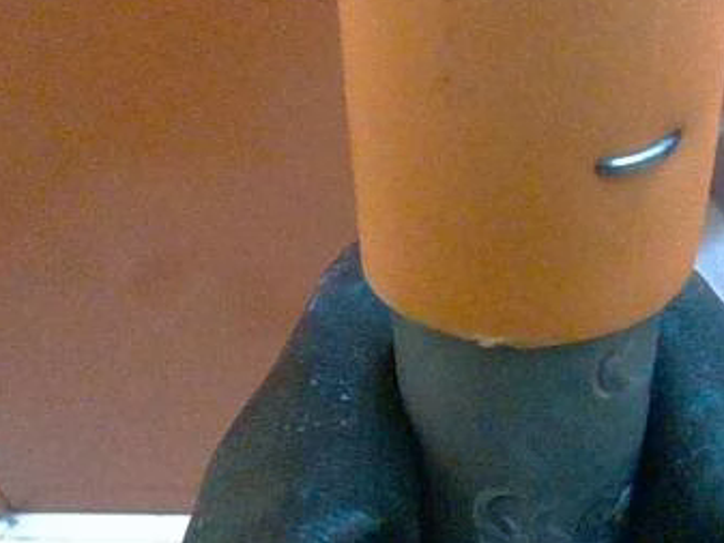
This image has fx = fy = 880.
Input: Estimate how far from the lens the surface at x=596, y=177 is.
A: 5.3 cm
B: 10.9 cm
C: 22.1 cm
Output: A
Input: Guess how far the surface at x=652, y=327 is from the lens.
A: 25.6 cm
B: 12.6 cm
C: 3.0 cm
D: 6.2 cm
Output: D
Input: Quick check: how far is the surface at x=596, y=177 from the surface at x=716, y=415?
Output: 2.2 cm
Input: What's the camera's distance to the surface at x=374, y=192?
A: 1.0 cm
B: 5.9 cm
C: 3.3 cm
D: 1.8 cm
Output: B
